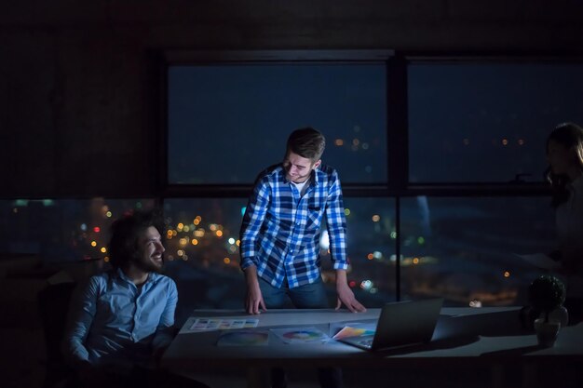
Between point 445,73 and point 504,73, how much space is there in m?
0.41

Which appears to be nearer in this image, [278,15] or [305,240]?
[305,240]

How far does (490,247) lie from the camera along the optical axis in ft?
127

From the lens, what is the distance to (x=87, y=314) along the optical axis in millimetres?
2494

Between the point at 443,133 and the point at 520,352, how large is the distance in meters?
3.06

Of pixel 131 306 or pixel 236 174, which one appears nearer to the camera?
pixel 131 306

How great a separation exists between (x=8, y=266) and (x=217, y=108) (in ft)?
5.69

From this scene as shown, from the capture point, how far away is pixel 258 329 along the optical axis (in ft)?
7.79

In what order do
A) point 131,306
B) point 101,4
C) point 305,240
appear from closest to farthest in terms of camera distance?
point 131,306 → point 305,240 → point 101,4

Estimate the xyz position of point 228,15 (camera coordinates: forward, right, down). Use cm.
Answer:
(401, -38, -108)

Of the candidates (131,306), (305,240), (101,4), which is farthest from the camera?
(101,4)

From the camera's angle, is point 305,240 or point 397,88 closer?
point 305,240

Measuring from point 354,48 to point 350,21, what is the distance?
167mm

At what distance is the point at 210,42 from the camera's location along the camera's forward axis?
13.1 feet

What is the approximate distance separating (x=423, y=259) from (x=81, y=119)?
2068 cm

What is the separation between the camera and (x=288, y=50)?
3986mm

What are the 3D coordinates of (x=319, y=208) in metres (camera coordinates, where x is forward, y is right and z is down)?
(3.03, 0.13, 0.07)

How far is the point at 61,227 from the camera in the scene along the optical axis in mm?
4211

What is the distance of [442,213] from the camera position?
3103cm

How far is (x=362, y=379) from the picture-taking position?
154 inches

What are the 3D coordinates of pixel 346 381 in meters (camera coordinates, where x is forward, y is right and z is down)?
(3.90, 0.33, 1.10)

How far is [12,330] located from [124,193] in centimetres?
100

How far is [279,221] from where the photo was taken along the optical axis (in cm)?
303
